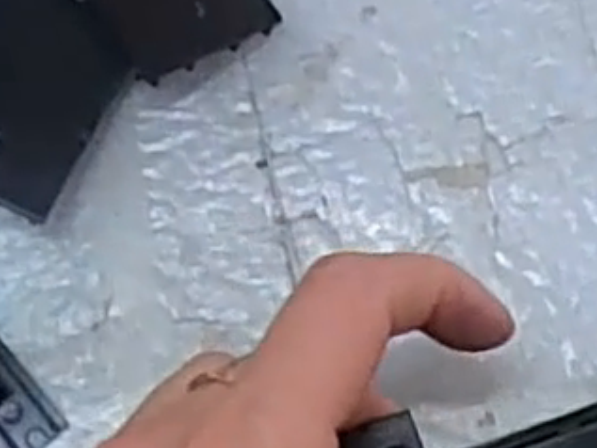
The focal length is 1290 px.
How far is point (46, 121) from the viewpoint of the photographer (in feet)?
0.930

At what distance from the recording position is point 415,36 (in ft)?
0.973

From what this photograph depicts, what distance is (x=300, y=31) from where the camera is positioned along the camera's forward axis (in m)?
0.297

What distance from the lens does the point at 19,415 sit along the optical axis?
272 millimetres

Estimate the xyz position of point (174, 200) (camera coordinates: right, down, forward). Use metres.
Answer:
(-0.028, -0.005, 0.288)

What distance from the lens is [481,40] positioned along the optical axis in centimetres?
29.6

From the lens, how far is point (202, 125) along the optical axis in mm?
293

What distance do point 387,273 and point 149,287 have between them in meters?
0.080

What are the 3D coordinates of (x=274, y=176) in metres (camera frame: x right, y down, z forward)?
(-0.005, -0.011, 0.289)

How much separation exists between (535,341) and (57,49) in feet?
0.405

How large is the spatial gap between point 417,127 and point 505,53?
2.7cm

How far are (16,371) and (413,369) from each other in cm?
8.5

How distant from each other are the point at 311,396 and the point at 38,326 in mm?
98

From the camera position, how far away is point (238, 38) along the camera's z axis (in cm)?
29.5

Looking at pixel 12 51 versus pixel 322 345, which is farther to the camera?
pixel 12 51

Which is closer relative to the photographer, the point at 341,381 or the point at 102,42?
the point at 341,381

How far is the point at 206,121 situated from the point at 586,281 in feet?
0.301

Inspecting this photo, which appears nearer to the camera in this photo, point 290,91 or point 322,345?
point 322,345

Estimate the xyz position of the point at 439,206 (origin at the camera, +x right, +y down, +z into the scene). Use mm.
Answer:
(31, -4, 284)

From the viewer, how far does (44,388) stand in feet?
0.901

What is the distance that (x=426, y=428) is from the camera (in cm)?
26.8
